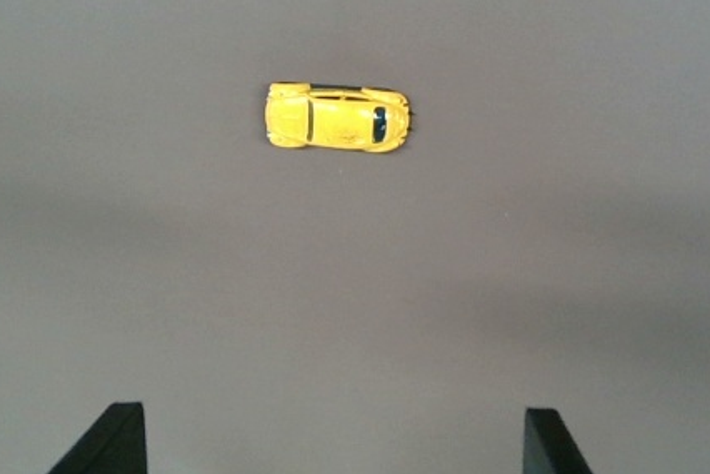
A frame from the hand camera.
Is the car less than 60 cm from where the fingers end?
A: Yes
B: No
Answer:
A
